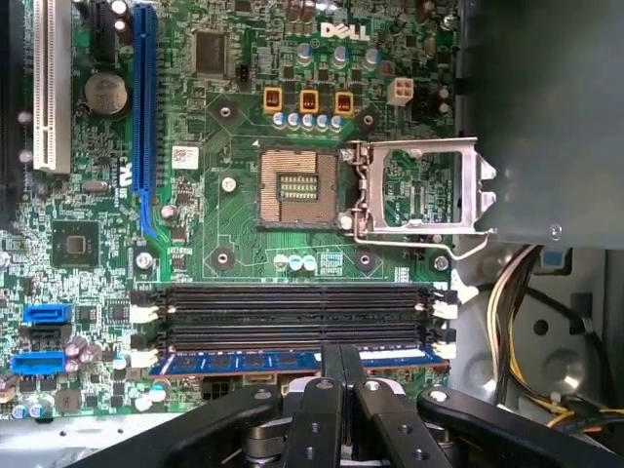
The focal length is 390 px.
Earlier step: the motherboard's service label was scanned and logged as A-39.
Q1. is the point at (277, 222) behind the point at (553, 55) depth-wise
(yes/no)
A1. yes

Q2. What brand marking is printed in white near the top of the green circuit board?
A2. The board is marked with the word DELL.

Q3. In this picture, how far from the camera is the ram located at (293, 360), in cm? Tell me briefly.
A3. About 18.4 cm from the camera.

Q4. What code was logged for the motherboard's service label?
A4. A-39

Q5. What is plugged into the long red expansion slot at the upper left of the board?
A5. That long slot is blue, not red, and it's empty.

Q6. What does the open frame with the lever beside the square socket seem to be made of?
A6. It seems to be made of shiny silver metal.

